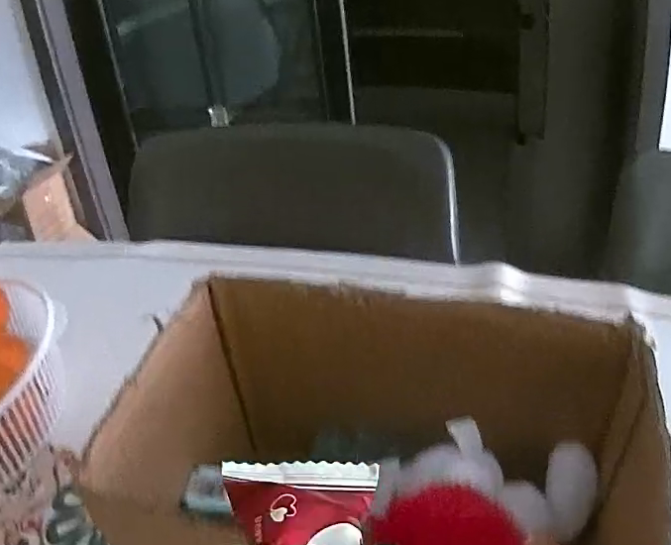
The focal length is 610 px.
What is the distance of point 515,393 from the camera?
314 mm

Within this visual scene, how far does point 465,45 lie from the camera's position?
3001 mm

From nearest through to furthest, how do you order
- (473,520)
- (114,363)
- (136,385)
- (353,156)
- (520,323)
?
(473,520) < (136,385) < (520,323) < (114,363) < (353,156)

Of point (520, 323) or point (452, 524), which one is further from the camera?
point (520, 323)

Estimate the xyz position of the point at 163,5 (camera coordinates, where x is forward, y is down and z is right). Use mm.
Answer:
(1491, -738, -440)

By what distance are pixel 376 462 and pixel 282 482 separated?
0.766 ft

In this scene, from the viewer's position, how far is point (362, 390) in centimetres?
34.7

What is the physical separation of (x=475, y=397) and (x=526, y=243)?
59.41 inches

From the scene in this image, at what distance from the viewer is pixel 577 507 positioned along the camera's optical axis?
29.5 centimetres

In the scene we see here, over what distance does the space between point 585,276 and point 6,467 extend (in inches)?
65.38

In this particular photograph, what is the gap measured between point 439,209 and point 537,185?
3.776ft

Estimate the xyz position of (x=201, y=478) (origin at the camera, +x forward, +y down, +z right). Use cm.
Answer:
(31.6, 11.2, -7.4)

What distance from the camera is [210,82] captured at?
159.2 centimetres

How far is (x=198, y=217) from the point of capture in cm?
68.4

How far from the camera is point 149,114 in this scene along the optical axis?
1701 millimetres

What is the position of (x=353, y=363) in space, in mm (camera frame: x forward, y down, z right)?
(337, 50, 10)

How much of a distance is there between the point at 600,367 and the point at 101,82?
5.567 ft

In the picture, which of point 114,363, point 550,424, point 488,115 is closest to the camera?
point 550,424

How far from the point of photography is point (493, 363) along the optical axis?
309 mm

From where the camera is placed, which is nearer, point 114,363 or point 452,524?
point 452,524

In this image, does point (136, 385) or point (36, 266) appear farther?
point (36, 266)

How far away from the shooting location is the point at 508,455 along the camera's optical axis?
1.101 feet

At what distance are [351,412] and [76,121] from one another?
5.239 feet
